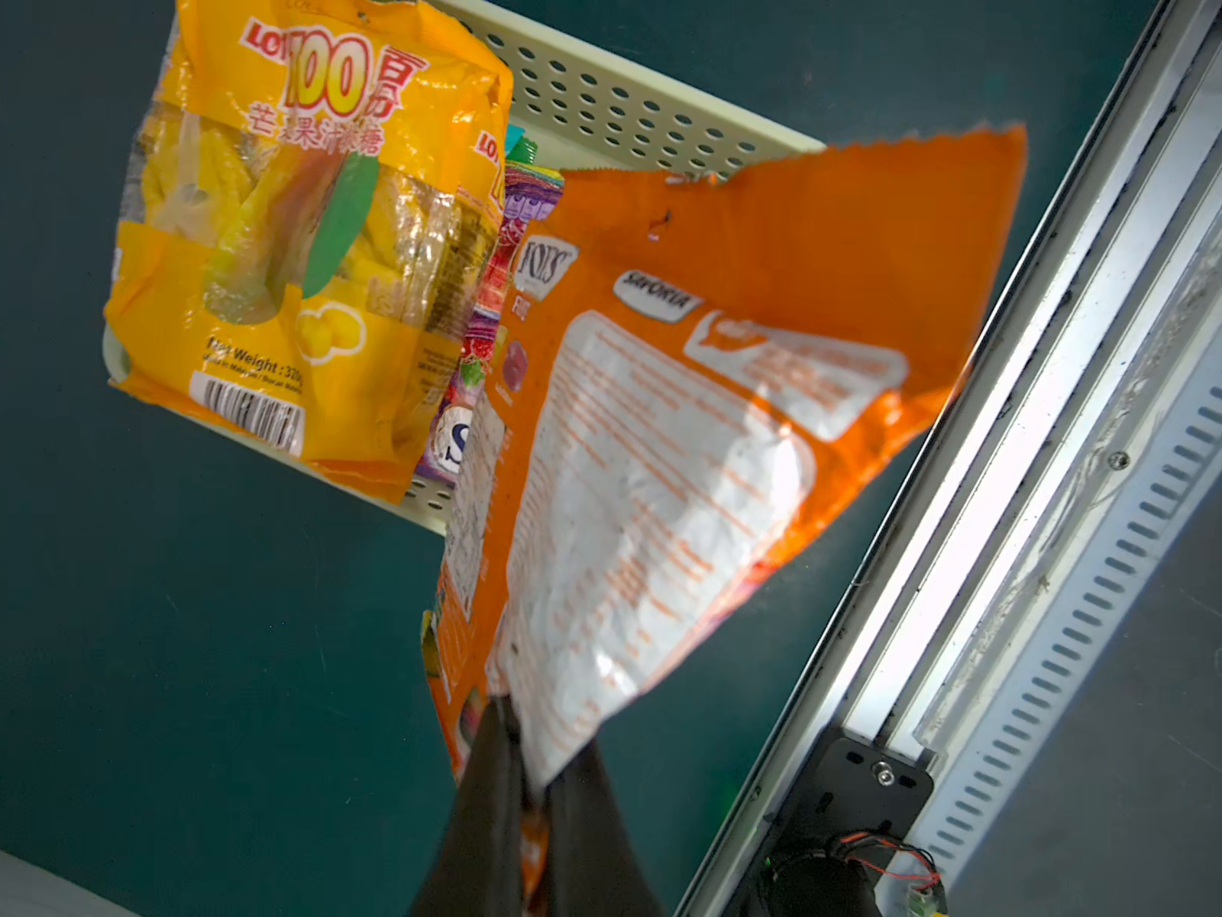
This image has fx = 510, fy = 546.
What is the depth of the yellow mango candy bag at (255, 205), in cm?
19.6
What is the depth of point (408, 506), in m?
0.245
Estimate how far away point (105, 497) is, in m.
0.349
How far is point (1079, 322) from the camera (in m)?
0.281
